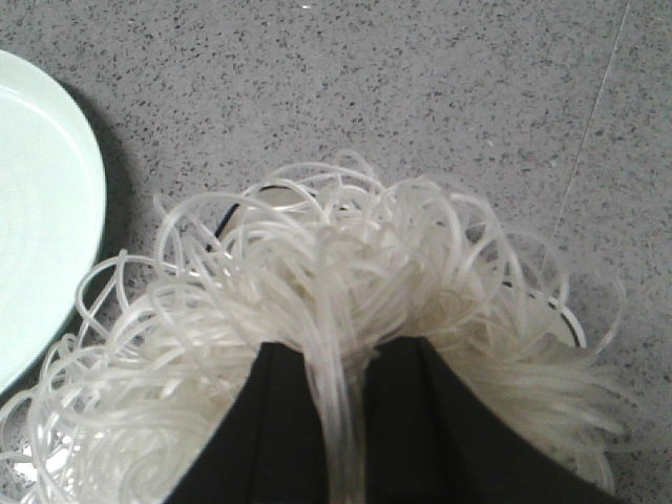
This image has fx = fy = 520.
1. Where along the depth axis is the spot at pixel 528,299, counting from the camera (cm)?
15.5
2. Let me know the depth of the spot at pixel 273,275. Report lengths in cm.
11.8
3. what depth is the spot at pixel 382,166 at
Report lengths in cm.
24.2
4. Next, the distance between the spot at pixel 494,256 and the spot at pixel 273,275. Report lengths in cm.
13.7
5. Checking: how far is the spot at pixel 494,256 from my camera right now (cm)?
22.7
6. Which has the larger depth value, the spot at pixel 500,88 or the spot at pixel 233,408?
spot at pixel 500,88
7. Please report the distance between the lens and the spot at pixel 410,355. Report lengths in cm.
9.7
